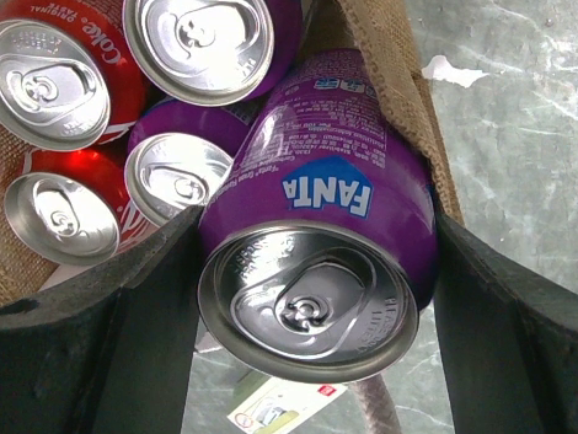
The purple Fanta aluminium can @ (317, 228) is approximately 5.8 centimeters in width.
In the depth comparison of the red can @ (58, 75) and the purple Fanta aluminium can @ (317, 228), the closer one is the purple Fanta aluminium can.
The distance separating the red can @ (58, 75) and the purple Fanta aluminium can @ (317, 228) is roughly 13.1 centimeters.
